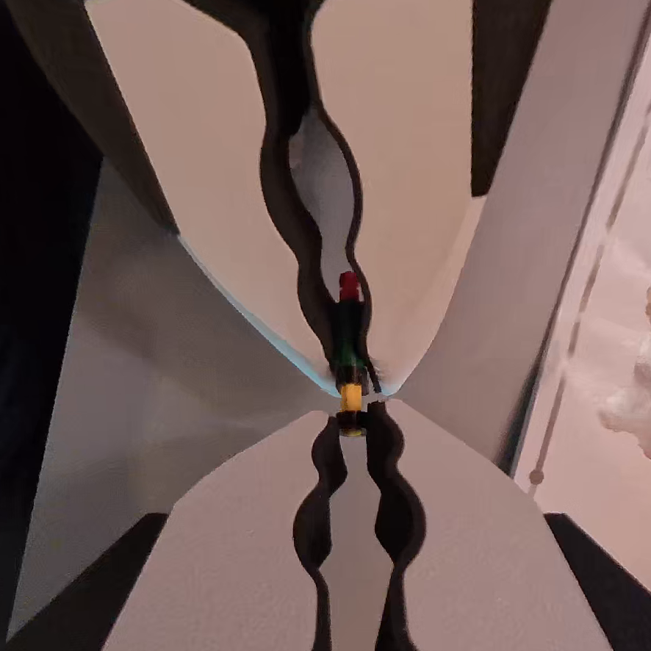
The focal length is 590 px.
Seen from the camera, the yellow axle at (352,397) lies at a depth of 14 centimeters.
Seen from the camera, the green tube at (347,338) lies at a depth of 14 centimeters.
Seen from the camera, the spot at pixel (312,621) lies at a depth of 7 centimeters.
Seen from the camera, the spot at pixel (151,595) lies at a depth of 7 centimeters.
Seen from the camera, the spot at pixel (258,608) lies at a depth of 7 centimeters.
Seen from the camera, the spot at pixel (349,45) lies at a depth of 11 centimeters.
